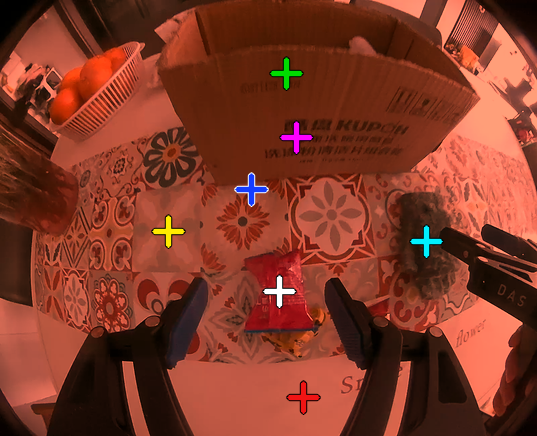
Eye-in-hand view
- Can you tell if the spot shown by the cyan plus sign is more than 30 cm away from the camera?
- No
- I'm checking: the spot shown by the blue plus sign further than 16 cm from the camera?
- Yes
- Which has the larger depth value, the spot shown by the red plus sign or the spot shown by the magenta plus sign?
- The spot shown by the red plus sign
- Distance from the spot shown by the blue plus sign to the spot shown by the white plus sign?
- 11.2 cm
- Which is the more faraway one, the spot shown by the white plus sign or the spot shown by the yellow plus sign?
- The spot shown by the yellow plus sign
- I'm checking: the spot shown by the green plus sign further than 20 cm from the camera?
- No
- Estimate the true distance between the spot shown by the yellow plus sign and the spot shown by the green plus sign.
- 19.6 cm
